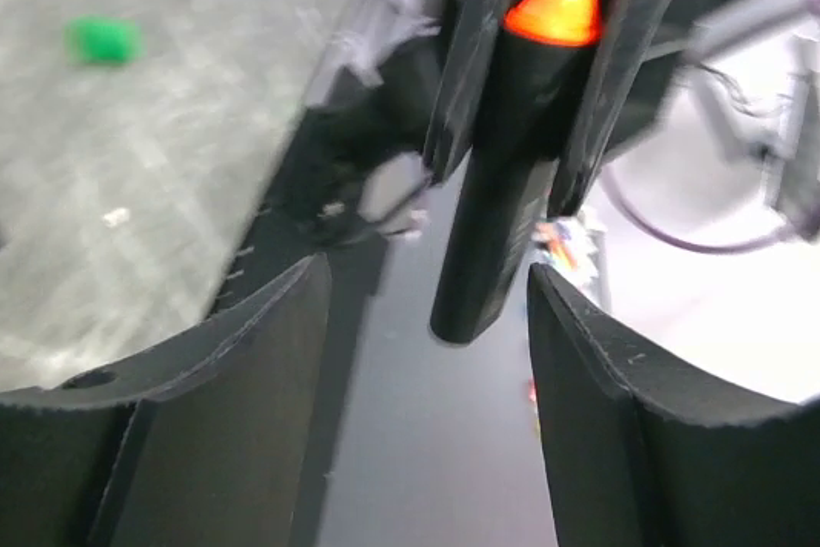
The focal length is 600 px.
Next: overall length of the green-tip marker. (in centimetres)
4.4

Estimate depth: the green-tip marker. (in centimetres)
36.8

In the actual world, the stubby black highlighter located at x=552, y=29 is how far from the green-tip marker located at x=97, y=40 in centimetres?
36.1

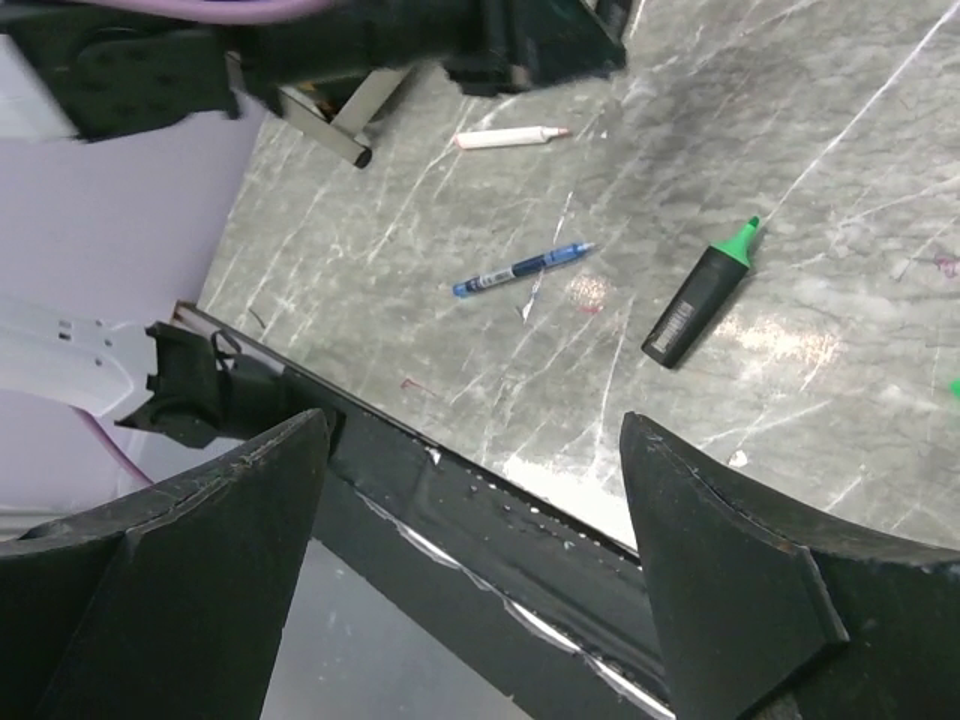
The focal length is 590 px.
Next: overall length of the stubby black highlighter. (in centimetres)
9.9

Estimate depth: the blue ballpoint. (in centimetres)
40.9

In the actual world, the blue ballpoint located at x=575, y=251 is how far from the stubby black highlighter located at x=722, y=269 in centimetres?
10.7

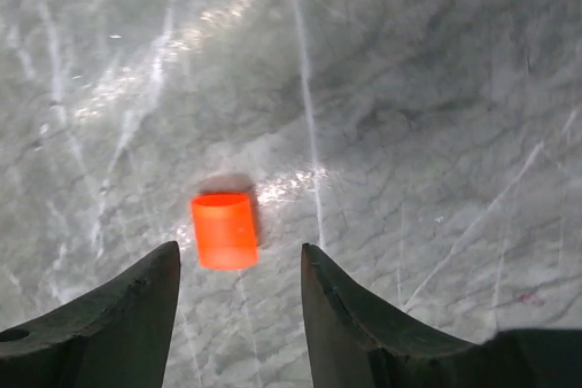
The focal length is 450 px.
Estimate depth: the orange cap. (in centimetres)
18.7

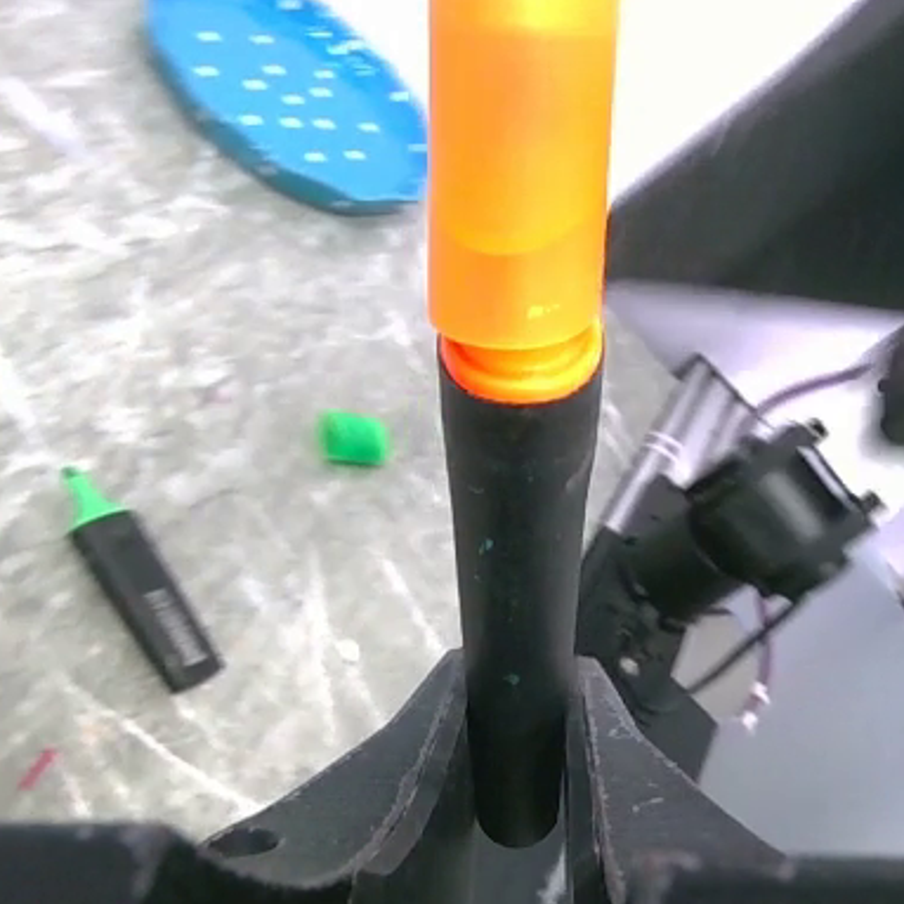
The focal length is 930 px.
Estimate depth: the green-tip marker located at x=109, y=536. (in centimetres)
35.4

